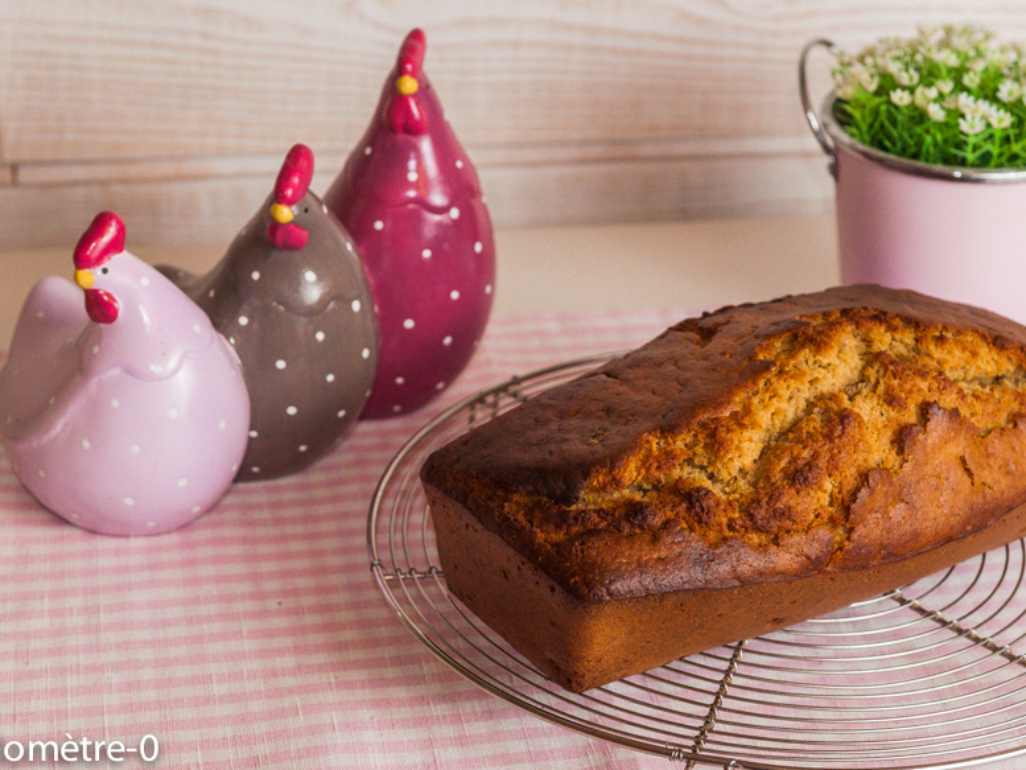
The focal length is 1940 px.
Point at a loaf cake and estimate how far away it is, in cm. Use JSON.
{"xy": [762, 476], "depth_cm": 67.9}
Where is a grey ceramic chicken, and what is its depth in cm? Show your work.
Location: (292, 322)
Opposite edges: (289, 152), (300, 469)
Apparent size = √((300 − 289)² + (469 − 152)²) = 317 px
Physical size ≈ 12.1 cm
Distance = focal length × physical size / apparent size = 1940 × 12.1 / 317 = 74.1 cm
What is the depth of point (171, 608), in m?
0.713
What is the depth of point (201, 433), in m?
0.719
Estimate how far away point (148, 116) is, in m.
0.942
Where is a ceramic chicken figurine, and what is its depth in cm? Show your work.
Location: (417, 238)
Opposite edges: (407, 37), (425, 402)
Apparent size = √((425 − 407)² + (402 − 37)²) = 365 px
Physical size ≈ 14.8 cm
Distance = focal length × physical size / apparent size = 1940 × 14.8 / 365 = 78.7 cm
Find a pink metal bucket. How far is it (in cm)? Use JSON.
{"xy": [952, 218], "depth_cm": 83.6}
